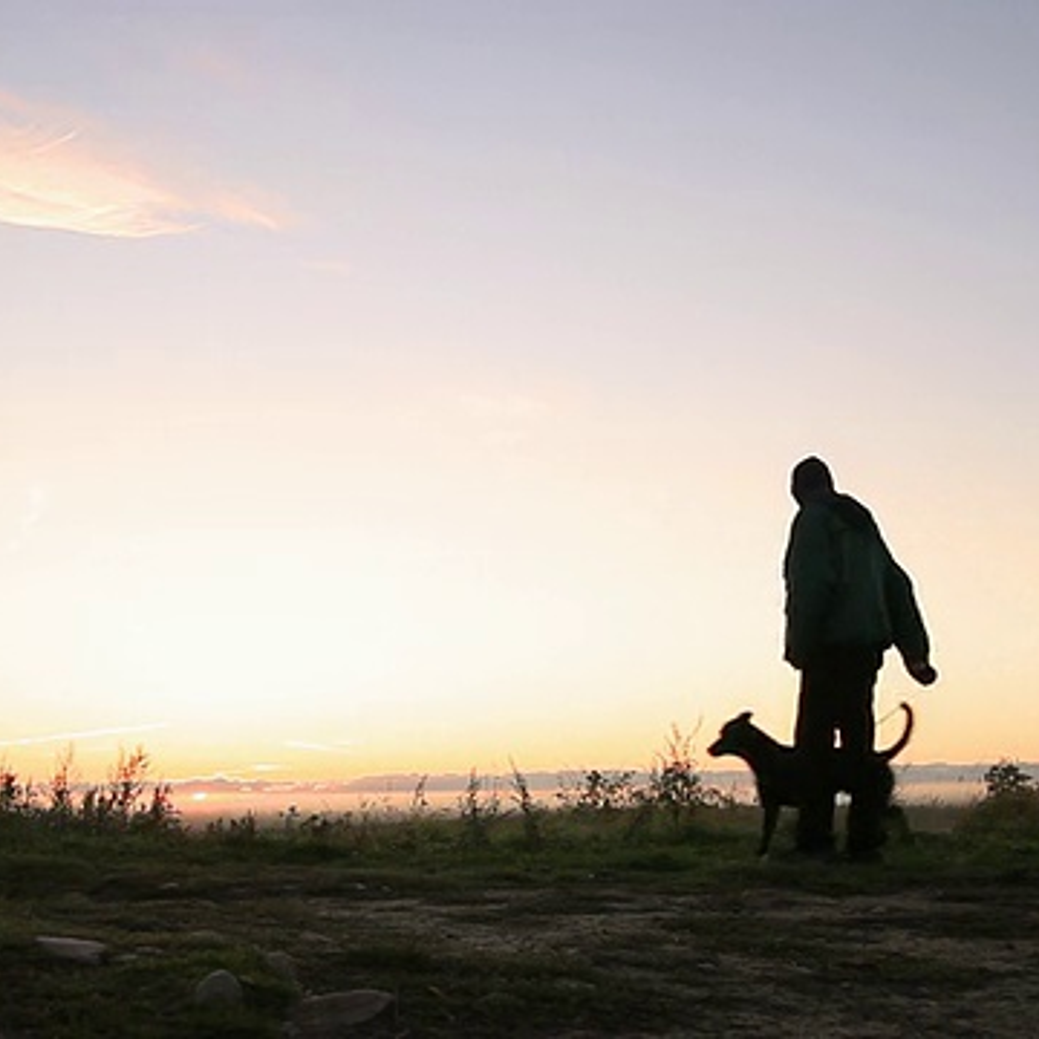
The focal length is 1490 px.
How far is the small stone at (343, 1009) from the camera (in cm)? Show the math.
Opposite edges: (292, 1015), (392, 1004)
Real size ~ 36.2 cm
Apparent size = sqrt((392 - 292)**2 + (1015 - 1004)**2) = 101 px
Distance from the camera = focal length * real size / apparent size = 1490 * 36.2 / 101 = 534.0 cm
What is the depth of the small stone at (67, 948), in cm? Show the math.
Opposite edges: (36, 943), (108, 952)
Real size ~ 29.4 cm
Apparent size = sqrt((108 - 36)**2 + (952 - 943)**2) = 73 px
Distance from the camera = focal length * real size / apparent size = 1490 * 29.4 / 73 = 600.1 cm
